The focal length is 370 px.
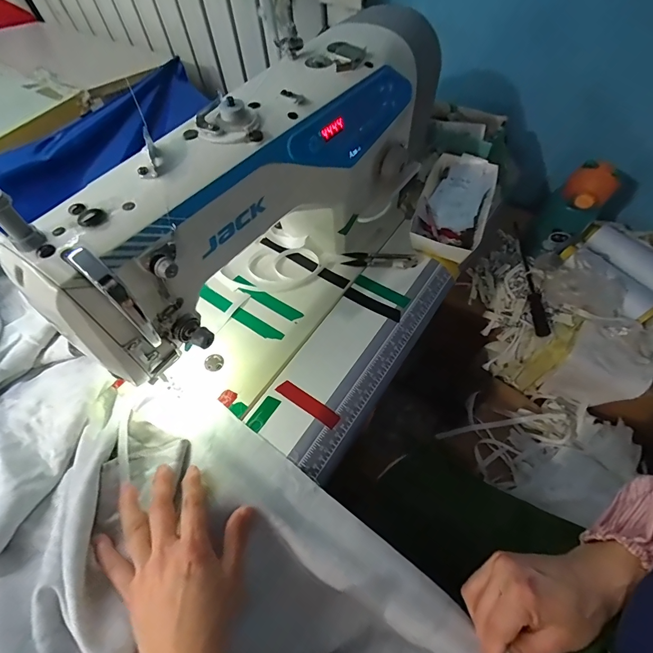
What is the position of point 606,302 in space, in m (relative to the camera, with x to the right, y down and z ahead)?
(0.494, -0.042, 0.649)

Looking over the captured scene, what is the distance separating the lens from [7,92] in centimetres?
76.2

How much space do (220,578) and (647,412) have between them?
71.4 cm

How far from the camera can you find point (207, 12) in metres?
0.860

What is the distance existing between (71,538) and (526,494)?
0.630 metres

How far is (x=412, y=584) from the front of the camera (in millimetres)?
336

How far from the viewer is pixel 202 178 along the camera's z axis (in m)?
0.271

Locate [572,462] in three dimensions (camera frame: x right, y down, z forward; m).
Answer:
(0.418, 0.231, 0.623)

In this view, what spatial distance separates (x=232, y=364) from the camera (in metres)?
0.438

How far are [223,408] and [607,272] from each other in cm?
67.8

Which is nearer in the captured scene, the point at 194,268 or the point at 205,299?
the point at 194,268

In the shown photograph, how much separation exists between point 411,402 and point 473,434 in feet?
1.754

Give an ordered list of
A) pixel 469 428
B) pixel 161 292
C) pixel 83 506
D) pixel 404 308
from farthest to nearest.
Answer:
pixel 469 428 > pixel 404 308 > pixel 83 506 > pixel 161 292

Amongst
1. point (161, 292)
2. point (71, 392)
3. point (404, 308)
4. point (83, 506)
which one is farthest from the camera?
point (404, 308)

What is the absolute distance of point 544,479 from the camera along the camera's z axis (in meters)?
0.611

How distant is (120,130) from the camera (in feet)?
2.505

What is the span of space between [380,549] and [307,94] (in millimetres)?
425

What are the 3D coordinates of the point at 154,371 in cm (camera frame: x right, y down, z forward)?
(-15.8, 4.1, 33.6)

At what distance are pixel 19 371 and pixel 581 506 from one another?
2.610 feet

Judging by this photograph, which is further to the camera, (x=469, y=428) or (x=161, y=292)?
(x=469, y=428)

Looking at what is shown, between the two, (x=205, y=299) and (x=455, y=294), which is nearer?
(x=205, y=299)

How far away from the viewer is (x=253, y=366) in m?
0.435

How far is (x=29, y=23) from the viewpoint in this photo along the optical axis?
1.186 metres
